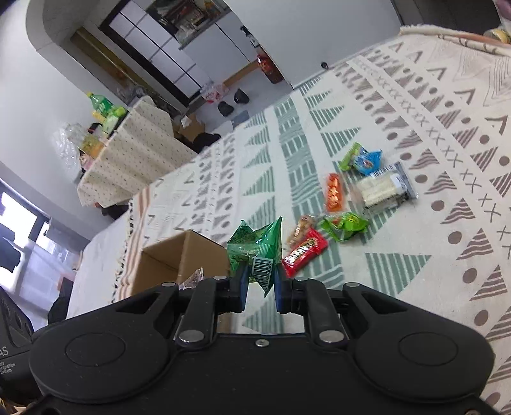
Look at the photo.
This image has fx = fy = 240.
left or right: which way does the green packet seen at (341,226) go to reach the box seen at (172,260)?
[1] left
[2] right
1

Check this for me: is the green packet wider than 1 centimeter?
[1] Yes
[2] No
1

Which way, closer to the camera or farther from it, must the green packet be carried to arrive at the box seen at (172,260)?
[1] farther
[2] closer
1

